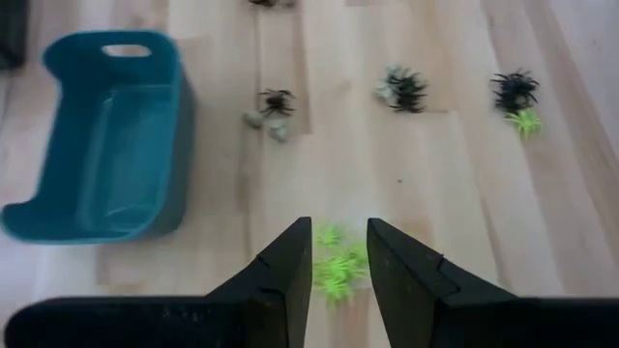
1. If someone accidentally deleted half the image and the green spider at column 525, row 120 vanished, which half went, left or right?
right
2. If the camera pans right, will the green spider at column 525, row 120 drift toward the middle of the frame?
yes
